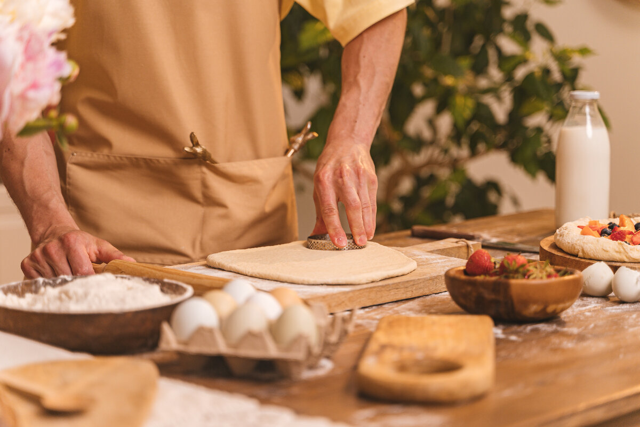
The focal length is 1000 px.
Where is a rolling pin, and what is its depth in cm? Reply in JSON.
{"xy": [162, 273], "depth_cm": 122.4}
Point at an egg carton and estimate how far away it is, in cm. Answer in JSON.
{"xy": [265, 346], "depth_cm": 93.9}
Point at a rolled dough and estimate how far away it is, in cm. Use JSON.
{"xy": [314, 263], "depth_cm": 137.4}
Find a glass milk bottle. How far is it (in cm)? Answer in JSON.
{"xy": [582, 162], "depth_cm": 173.5}
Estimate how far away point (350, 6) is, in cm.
168.3
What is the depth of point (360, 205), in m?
1.485
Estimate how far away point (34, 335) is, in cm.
105.1
